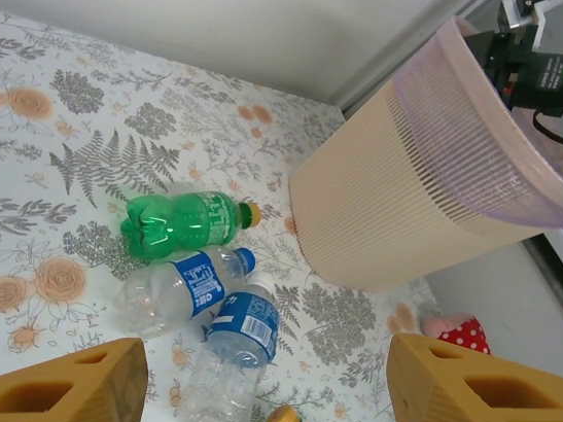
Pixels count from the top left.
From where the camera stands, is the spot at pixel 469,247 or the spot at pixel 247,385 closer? the spot at pixel 247,385
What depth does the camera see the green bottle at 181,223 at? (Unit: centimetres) 38.5 centimeters
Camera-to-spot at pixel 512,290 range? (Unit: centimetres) 78.3 centimeters
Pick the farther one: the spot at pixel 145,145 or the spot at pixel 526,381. the spot at pixel 145,145
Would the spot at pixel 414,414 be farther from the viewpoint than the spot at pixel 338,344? no
